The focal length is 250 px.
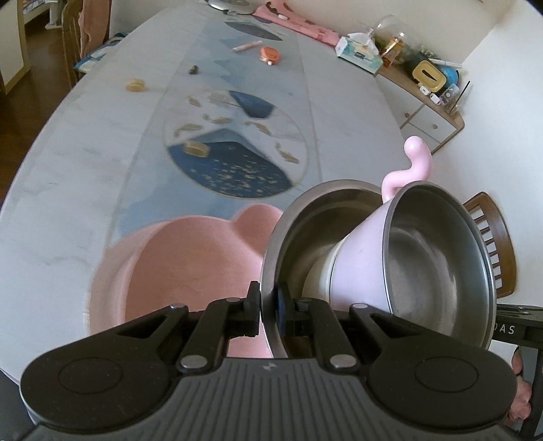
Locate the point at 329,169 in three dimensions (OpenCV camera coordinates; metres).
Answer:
(0.110, -0.102, 0.440)

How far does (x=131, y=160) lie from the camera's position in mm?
309

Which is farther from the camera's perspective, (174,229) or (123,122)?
(123,122)

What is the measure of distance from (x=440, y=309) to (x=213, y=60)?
596 millimetres

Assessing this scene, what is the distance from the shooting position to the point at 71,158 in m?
0.273

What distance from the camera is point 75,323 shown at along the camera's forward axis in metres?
0.204

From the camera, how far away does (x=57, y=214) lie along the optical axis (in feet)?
0.787

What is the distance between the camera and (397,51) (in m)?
0.768

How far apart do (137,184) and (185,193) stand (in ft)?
0.220

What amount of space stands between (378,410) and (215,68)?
0.582 metres

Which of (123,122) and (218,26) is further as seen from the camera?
(218,26)

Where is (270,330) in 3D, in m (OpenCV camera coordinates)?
(0.001, 0.053, 0.122)

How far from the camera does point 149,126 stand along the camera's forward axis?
34.2cm

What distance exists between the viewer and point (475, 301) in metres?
0.137

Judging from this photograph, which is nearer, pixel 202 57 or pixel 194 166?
pixel 194 166

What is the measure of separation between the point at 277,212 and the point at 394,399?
0.253 metres

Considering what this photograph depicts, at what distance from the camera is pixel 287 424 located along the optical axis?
39 millimetres

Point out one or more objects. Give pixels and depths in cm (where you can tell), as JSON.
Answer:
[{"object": "blue patterned runner", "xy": [234, 159], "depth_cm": 37.2}, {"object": "pink eared plate", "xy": [183, 265], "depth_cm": 25.4}, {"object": "curled pink handle", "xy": [416, 159]}, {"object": "orange lid", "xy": [270, 54], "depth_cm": 54.1}]
